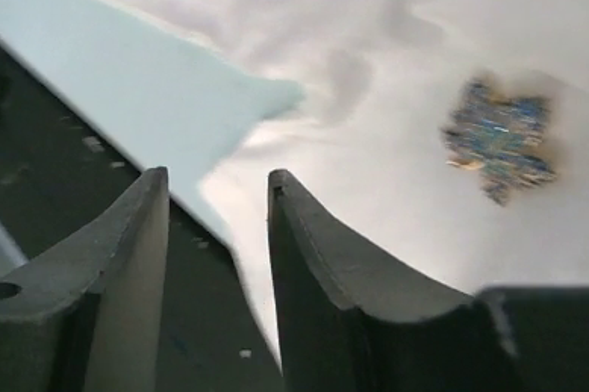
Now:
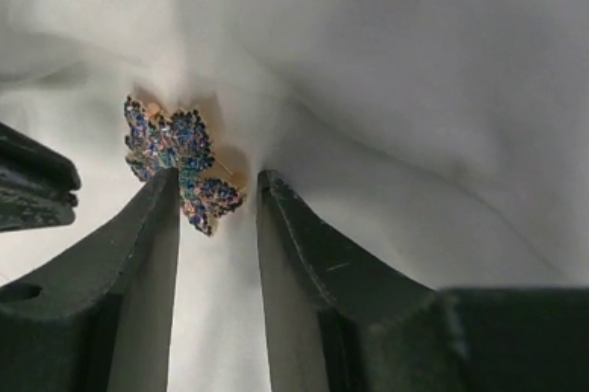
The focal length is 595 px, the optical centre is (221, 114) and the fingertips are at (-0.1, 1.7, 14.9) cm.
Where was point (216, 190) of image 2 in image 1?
[530, 166]
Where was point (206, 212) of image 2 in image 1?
[506, 182]
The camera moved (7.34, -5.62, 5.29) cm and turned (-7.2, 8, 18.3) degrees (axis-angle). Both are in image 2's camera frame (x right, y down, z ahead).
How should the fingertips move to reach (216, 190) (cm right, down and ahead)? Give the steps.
In image 1: (530, 166)
Lens distortion: small
Without the rotation = (530, 166) rotated by (7.2, -8, -18.3) degrees = (423, 10)
Parallax in x = 423 − 216 = 207 px
Pixels from centre = 423 − 221 = 202 px
Depth = (focal length × move right − pixels from centre × move ahead) / parallax = (595 × 7.34 − 202 × 5.29) / 207 = (4367.3 − 1068.58) / 207 = 3298.72 / 207 = 15.9 cm
Right of the camera = (x − centre x) × depth / focal length = (216 − 221) × 15.9 / 595 = -0.1 cm
Down from the camera = (y − centre y) × depth / focal length = (190 − 114) × 15.9 / 595 = 2.0 cm
From the fingertips = (right, down, depth) − fingertips = (-0.1, 2.0, 15.9) − (-0.1, 1.7, 14.9) = (0.0, 0.3, 1.0) cm
Between the fingers? yes
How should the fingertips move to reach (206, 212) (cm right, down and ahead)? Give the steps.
In image 1: (506, 182)
Lens distortion: small
Without the rotation = (506, 182) rotated by (7.2, -8, -18.3) degrees = (406, 31)
Parallax in x = 406 − 206 = 200 px
Pixels from centre = 406 − 221 = 185 px
Depth = (focal length × move right − pixels from centre × move ahead) / parallax = (595 × 7.34 − 185 × 5.29) / 200 = (4367.3 − 978.65) / 200 = 3388.65 / 200 = 16.9 cm
Right of the camera = (x − centre x) × depth / focal length = (206 − 221) × 16.9 / 595 = -0.4 cm
Down from the camera = (y − centre y) × depth / focal length = (212 − 114) × 16.9 / 595 = 2.8 cm
From the fingertips = (right, down, depth) − fingertips = (-0.4, 2.8, 16.9) − (-0.1, 1.7, 14.9) = (-0.3, 1.1, 2.0) cm
Between the fingers? no
